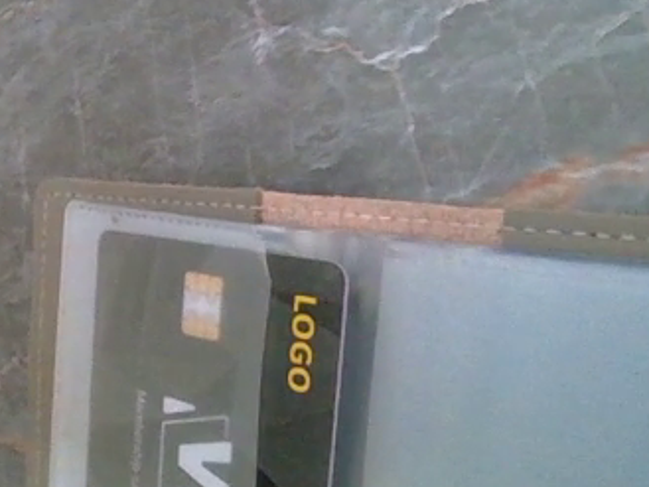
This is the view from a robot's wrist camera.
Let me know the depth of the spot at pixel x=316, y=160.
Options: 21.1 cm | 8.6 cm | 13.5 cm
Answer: 13.5 cm
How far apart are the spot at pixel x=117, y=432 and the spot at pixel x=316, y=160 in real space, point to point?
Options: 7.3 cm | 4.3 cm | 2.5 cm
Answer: 7.3 cm
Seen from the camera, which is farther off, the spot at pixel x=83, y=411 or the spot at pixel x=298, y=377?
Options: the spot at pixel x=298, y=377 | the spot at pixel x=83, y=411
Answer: the spot at pixel x=83, y=411
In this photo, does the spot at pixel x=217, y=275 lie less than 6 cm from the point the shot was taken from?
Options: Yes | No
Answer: No
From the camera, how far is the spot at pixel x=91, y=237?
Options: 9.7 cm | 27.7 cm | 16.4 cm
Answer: 16.4 cm
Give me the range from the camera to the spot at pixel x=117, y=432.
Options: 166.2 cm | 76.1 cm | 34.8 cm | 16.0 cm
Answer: 16.0 cm
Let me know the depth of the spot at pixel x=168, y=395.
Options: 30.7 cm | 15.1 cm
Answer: 15.1 cm
